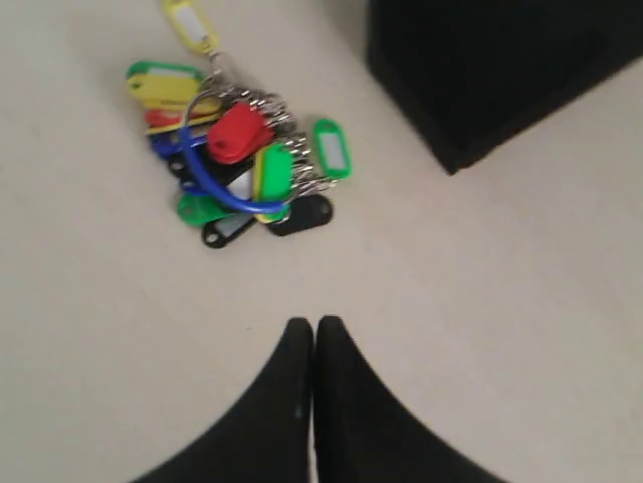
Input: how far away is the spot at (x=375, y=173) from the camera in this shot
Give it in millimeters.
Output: roughly 352 millimeters
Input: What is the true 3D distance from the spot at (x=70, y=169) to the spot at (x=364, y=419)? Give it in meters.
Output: roughly 0.281 meters
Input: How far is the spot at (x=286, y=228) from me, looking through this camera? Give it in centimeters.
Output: roughly 31.9 centimeters
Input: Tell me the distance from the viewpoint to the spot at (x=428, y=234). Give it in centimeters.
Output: roughly 35.0 centimeters
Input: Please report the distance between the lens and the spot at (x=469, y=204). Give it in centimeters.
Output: roughly 36.5 centimeters
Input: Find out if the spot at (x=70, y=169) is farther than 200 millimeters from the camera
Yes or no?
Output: yes
